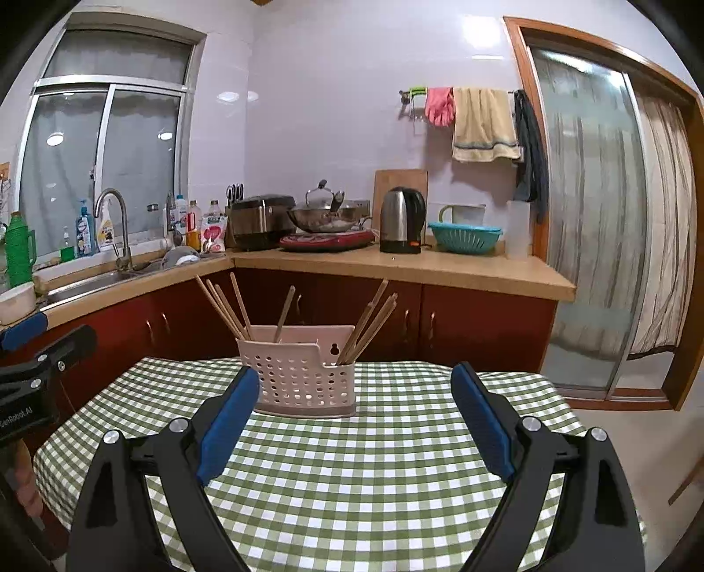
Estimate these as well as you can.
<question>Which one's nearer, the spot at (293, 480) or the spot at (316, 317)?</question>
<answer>the spot at (293, 480)</answer>
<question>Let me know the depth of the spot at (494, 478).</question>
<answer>269 mm</answer>
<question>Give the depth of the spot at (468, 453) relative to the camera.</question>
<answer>324 mm</answer>
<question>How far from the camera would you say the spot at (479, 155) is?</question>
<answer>914 mm</answer>
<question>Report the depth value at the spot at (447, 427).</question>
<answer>386 mm</answer>
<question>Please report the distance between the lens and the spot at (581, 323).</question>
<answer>1114 mm</answer>
